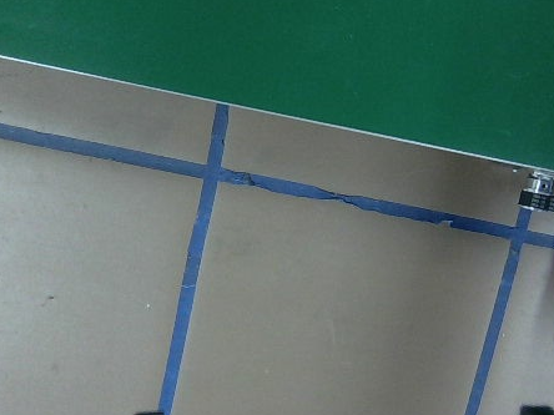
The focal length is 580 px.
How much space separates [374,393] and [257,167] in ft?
0.643

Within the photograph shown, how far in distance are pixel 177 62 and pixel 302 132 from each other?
11.3cm

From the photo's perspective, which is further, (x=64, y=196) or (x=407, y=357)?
(x=407, y=357)

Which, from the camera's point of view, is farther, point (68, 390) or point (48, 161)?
point (68, 390)

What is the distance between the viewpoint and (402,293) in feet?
1.411

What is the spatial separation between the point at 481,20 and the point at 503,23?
0.014 metres

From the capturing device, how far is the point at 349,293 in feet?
1.402

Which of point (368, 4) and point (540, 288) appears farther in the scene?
point (540, 288)

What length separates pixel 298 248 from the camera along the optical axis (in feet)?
1.375

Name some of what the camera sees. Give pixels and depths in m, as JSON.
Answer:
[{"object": "green conveyor belt", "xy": [270, 14], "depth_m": 0.325}]

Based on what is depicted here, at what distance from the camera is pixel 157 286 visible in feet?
1.367

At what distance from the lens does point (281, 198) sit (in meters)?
0.413

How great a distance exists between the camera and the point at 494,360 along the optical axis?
1.457ft

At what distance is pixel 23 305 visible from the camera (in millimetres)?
412

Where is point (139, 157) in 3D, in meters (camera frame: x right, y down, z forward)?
(-0.095, -0.034, 0.400)

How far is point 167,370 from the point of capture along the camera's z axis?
1.401 ft

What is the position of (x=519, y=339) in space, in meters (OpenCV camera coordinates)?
(0.190, 0.103, 0.443)

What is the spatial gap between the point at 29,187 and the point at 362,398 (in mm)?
287
